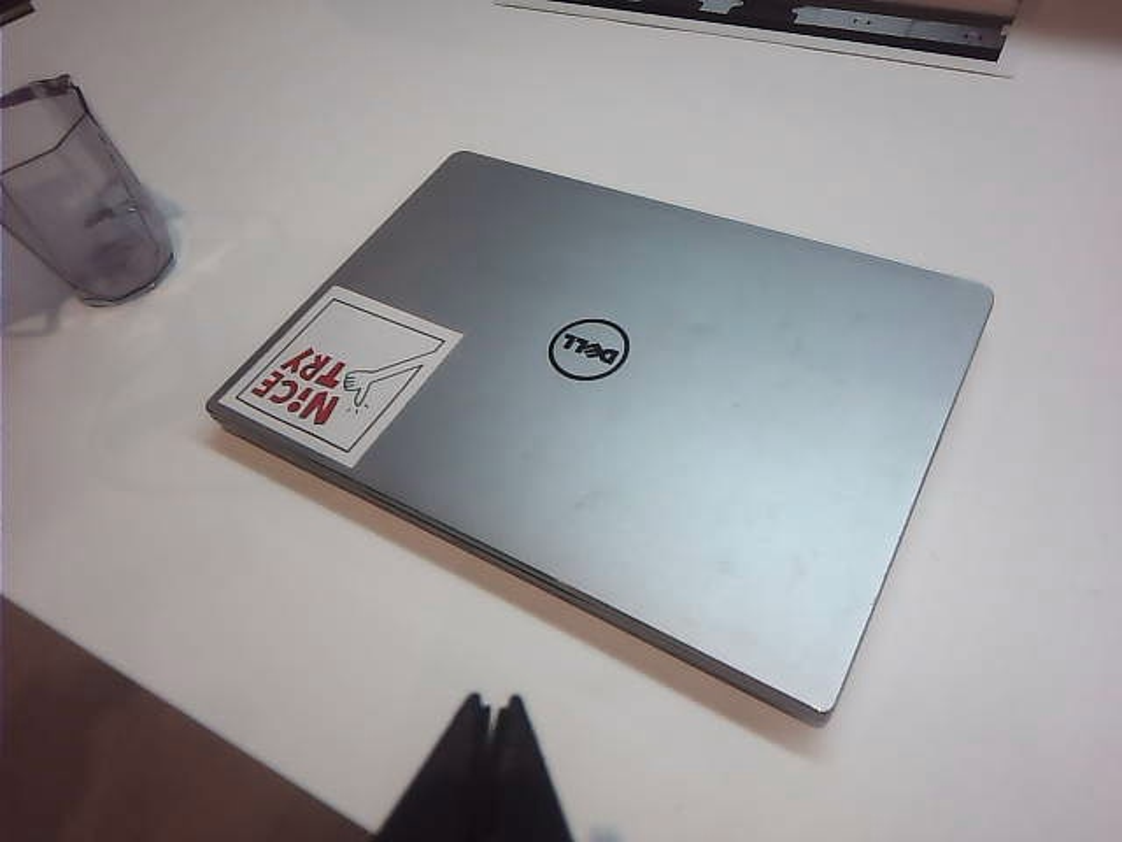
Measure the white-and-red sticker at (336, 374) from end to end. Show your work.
True size ≈ 8.9 cm
Edge pixels: (286, 434), (393, 307)
Apparent size = sqrt((393 - 286)^2 + (434 - 307)^2) = 166 px
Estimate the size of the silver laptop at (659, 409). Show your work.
True size ≈ 32.1 cm
Edge pixels: (329, 279), (910, 508)
Apparent size = sqrt((910 - 329)^2 + (508 - 279)^2) = 625 px
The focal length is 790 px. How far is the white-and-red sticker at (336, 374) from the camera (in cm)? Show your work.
Distance = focal length * true size / apparent size = 790 * 8.9 / 166 = 42.4 cm
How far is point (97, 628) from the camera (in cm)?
35.8
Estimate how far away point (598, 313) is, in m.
0.407
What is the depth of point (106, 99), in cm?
65.3
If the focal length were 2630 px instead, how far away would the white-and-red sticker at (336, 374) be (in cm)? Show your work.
Distance = focal length * true size / apparent size = 2630 * 8.9 / 166 = 141.0 cm
